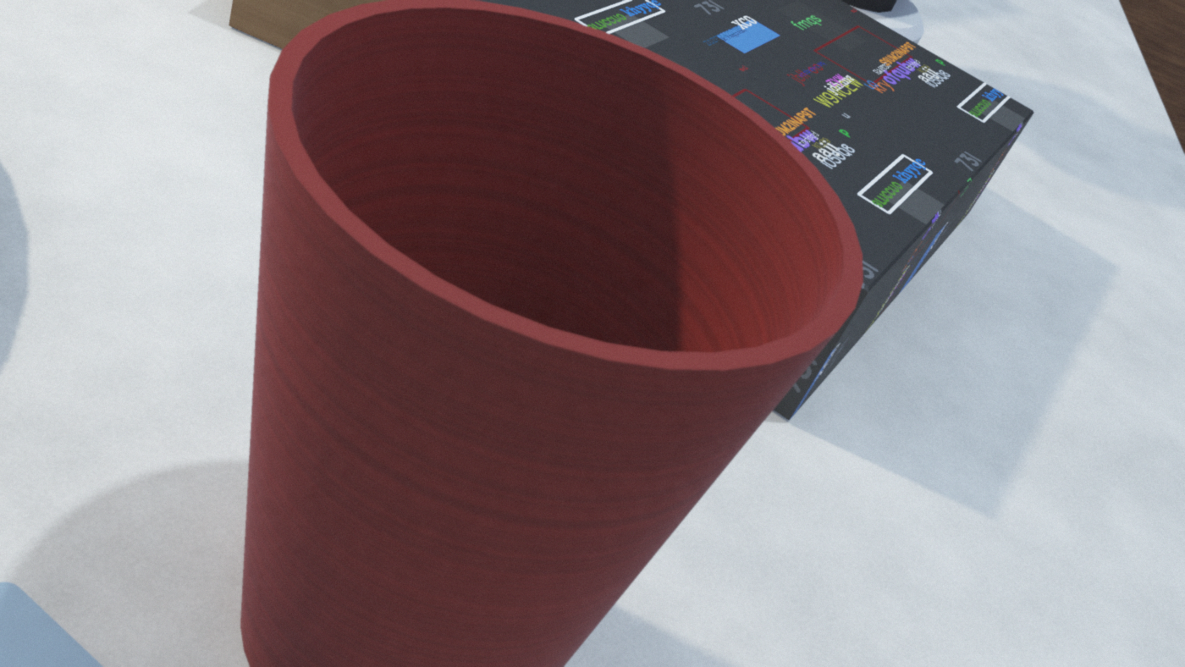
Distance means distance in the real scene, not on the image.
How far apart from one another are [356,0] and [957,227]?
0.770 feet

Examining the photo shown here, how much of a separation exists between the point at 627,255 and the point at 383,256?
0.278ft

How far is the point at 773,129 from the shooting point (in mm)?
192

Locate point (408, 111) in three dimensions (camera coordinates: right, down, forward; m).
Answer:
(-0.030, -0.036, 0.193)

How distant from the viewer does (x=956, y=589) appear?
293 millimetres

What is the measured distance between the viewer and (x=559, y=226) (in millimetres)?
214

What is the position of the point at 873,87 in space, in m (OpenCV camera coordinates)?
(0.094, -0.082, 0.394)

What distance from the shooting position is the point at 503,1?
34.7cm

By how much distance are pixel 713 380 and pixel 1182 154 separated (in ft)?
1.793

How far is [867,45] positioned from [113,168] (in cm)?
25.7

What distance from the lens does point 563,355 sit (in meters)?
0.132

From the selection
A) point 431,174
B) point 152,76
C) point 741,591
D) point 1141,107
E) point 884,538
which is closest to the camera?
point 431,174

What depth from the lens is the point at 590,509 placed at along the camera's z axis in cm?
15.5

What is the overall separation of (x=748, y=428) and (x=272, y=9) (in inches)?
10.64

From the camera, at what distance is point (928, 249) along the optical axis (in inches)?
15.20

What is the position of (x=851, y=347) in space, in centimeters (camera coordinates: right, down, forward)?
(7.8, 0.4, 35.5)

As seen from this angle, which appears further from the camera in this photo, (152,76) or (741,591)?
(152,76)

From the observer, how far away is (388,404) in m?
0.145

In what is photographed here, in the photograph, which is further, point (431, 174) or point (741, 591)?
point (741, 591)

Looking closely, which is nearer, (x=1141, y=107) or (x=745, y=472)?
(x=745, y=472)

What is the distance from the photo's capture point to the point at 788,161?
0.615 ft

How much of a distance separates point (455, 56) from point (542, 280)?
0.047 metres

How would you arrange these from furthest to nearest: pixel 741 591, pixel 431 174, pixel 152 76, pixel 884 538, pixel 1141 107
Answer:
pixel 1141 107 → pixel 152 76 → pixel 884 538 → pixel 741 591 → pixel 431 174
